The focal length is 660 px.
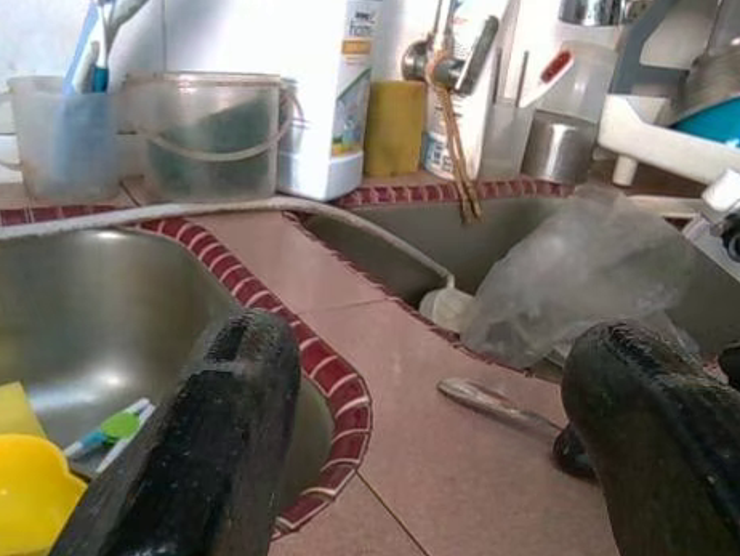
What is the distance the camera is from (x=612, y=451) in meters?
0.087

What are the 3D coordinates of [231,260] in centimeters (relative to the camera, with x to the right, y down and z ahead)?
(-8.9, -1.2, 41.9)

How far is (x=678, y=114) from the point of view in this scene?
742mm

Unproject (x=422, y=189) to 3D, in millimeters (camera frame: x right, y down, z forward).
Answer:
(51, -87, 640)

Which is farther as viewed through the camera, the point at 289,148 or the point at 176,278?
the point at 289,148

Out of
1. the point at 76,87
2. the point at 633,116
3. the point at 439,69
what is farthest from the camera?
the point at 633,116

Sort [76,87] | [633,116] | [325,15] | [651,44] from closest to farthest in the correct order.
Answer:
[76,87] < [325,15] < [633,116] < [651,44]

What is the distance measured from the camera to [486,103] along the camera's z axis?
64.9 cm

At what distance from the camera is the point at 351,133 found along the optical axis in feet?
1.811

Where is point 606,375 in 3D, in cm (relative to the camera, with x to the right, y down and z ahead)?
(3.4, 1.4, 9.2)

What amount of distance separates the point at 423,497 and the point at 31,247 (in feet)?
1.108

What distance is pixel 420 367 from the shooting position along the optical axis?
0.322 metres

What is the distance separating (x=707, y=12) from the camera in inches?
32.58

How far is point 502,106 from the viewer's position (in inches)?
26.59

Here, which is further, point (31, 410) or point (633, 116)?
point (633, 116)

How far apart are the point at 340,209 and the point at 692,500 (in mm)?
497

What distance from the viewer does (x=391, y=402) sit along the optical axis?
291 mm

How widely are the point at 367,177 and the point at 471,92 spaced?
0.425 ft

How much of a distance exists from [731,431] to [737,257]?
0.164m

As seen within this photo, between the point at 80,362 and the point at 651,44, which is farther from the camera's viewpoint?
the point at 651,44

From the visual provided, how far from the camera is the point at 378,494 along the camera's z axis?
0.236m

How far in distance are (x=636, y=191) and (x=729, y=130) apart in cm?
11.4

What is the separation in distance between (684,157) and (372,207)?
1.107ft
